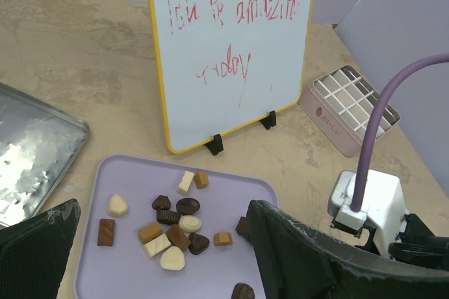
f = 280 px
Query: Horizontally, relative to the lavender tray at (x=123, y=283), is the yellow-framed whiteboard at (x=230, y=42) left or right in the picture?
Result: right
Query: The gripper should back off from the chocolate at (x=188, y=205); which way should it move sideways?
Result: left
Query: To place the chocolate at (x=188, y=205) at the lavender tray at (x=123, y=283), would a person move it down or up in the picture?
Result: down
